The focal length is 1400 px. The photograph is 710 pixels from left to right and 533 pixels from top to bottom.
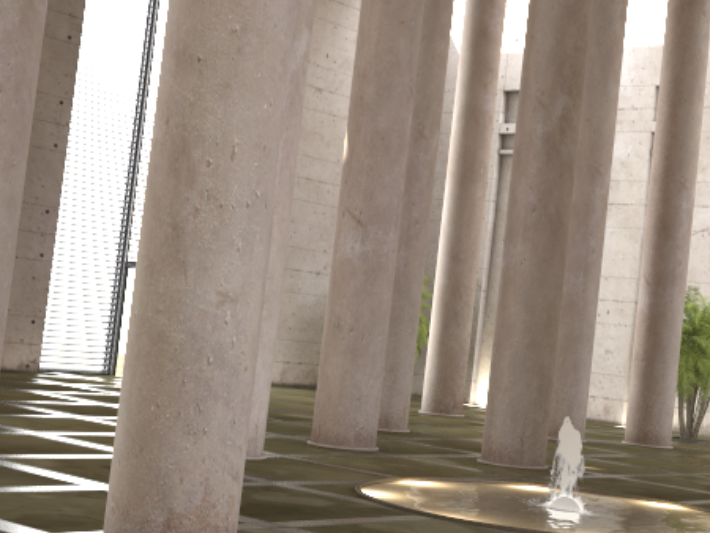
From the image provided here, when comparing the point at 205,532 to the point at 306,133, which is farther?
the point at 306,133

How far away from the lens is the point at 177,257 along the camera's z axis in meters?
8.49

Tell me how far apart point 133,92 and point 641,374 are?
12220 mm

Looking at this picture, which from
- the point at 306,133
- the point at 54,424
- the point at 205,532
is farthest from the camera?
the point at 306,133

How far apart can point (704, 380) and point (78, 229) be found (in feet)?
41.2

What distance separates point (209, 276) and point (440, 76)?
13223 mm

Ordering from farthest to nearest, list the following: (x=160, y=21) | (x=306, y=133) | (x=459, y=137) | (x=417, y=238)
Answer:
(x=306, y=133), (x=160, y=21), (x=459, y=137), (x=417, y=238)

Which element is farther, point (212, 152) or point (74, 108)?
point (74, 108)

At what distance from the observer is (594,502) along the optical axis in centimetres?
1373

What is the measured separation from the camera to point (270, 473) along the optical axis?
13536 millimetres

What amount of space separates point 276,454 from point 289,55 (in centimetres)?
747

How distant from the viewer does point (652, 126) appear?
29684mm

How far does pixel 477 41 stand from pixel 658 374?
763cm

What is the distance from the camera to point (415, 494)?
13.0 m

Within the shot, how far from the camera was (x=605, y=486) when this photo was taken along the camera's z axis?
15.5 meters

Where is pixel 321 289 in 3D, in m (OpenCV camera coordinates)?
(-0.77, 0.53, 32.89)

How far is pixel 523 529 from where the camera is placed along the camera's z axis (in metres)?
11.0

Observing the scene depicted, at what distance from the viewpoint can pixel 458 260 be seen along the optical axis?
26.6 meters

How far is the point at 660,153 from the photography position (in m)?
23.6

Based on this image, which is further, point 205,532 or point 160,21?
point 160,21

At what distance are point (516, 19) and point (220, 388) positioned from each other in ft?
83.1

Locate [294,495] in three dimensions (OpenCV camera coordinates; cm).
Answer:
(-50, 194, 1200)

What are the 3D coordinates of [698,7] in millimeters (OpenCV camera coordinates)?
(5876, -4460, 23511)
